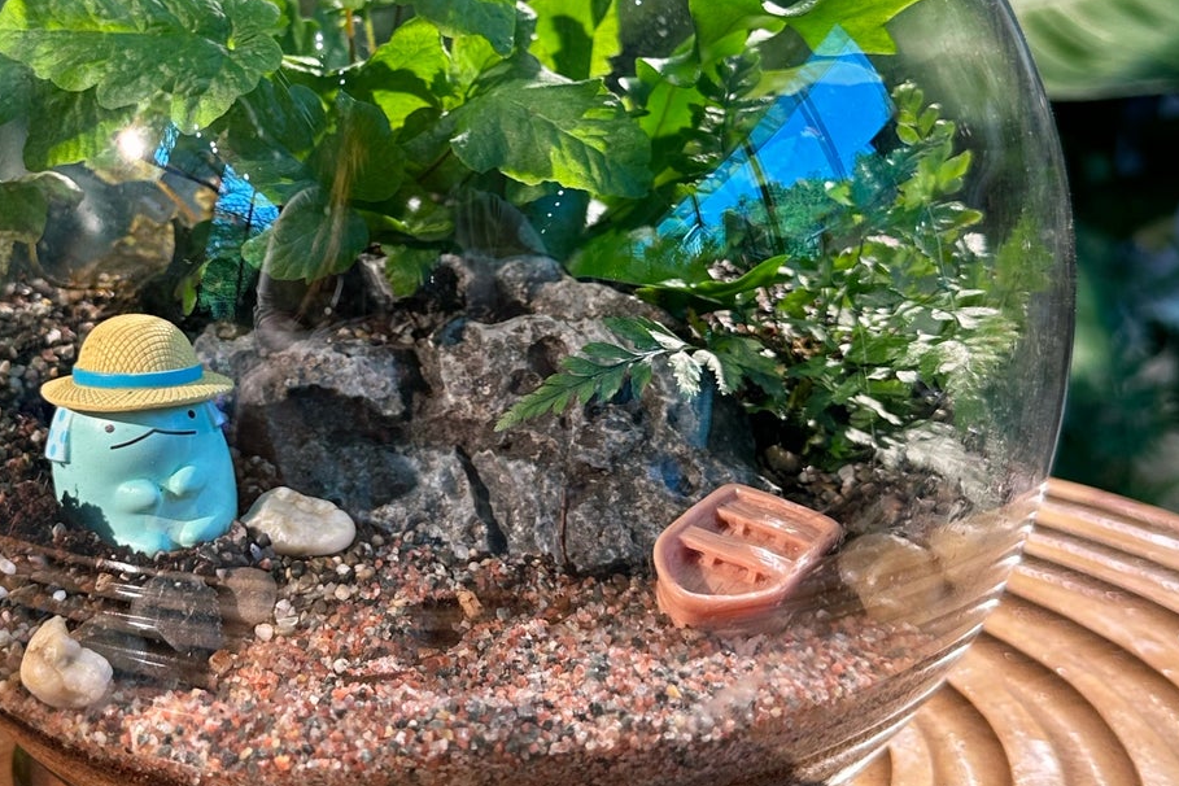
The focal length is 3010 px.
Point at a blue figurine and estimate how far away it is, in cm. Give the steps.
Pixel: (142, 439)
Endpoints: (107, 321), (171, 547)
Size in the image = sqrt((171 - 107)^2 + (547 - 321)^2) = 235 px
Actual size: about 3.5 cm
Depth = focal length * actual size / size in the image = 3010 * 3.5 / 235 = 44.8 cm
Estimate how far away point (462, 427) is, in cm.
44.0
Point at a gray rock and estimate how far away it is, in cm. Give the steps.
Pixel: (454, 407)
Endpoints: (204, 358), (745, 468)
Size in the image = sqrt((745 - 204)^2 + (468 - 358)^2) = 552 px
Actual size: about 8.1 cm
Depth = focal length * actual size / size in the image = 3010 * 8.1 / 552 = 44.2 cm
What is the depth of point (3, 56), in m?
0.467
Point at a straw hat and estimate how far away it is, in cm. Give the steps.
Pixel: (134, 371)
Endpoints: (44, 385), (225, 375)
Size in the image = sqrt((225 - 44)^2 + (385 - 375)^2) = 181 px
Actual size: about 2.7 cm
Depth = focal length * actual size / size in the image = 3010 * 2.7 / 181 = 44.9 cm
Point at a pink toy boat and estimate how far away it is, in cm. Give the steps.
Pixel: (737, 555)
Endpoints: (656, 585), (832, 520)
Size in the image = sqrt((832 - 656)^2 + (585 - 520)^2) = 188 px
Actual size: about 2.8 cm
Depth = focal length * actual size / size in the image = 3010 * 2.8 / 188 = 44.8 cm
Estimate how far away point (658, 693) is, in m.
0.443
